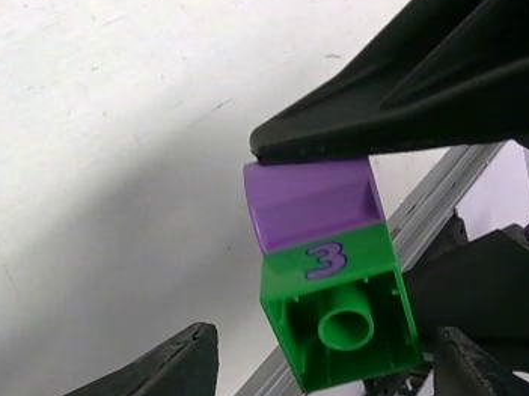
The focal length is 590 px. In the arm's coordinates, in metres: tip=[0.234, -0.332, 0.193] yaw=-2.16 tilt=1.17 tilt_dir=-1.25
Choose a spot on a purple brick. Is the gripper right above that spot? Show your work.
Purple brick: pixel (309, 201)
Spot straight below the gripper: (323, 338)
Offset right in the picture ≈ -0.004 m
Offset up in the picture ≈ 0.035 m
Picture right, in the arm's axes = (cos(yaw), sin(yaw)) = (cos(-2.16), sin(-2.16)) = (-0.556, -0.831)
Picture up, in the arm's axes = (-sin(yaw), cos(yaw)) = (0.831, -0.556)
Move = offset right × picture right + offset up × picture up = -0.004 × (-0.556, -0.831) + 0.035 × (0.831, -0.556) = (0.031, -0.016) m
Goal = tip + move = (0.234, -0.332) + (0.031, -0.016) = (0.265, -0.348) m
Distance to move = √(0.031² + (-0.016)²) = 0.035 m
Lined up (within 0.02 m)? 0.035 ≥ 0.02, so no
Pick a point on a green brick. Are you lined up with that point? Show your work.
Green brick: pixel (335, 313)
Spot straight below the gripper: (323, 338)
Offset right in the picture ≈ -0.008 m (as if seen from straight overhead; perspective puts the point's pixel right of the landing spot)
Offset up in the picture ≈ 0.008 m
Picture right, in the arm's axes = (cos(yaw), sin(yaw)) = (cos(-2.16), sin(-2.16)) = (-0.556, -0.831)
Picture up, in the arm's axes = (-sin(yaw), cos(yaw)) = (0.831, -0.556)
Move = offset right × picture right + offset up × picture up = -0.008 × (-0.556, -0.831) + 0.008 × (0.831, -0.556) = (0.011, 0.002) m
Goal = tip + move = (0.234, -0.332) + (0.011, 0.002) = (0.245, -0.330) m
Distance to move = √(0.011² + 0.002²) = 0.011 m
Lined up (within 0.02 m)? 0.011 < 0.02, so yes
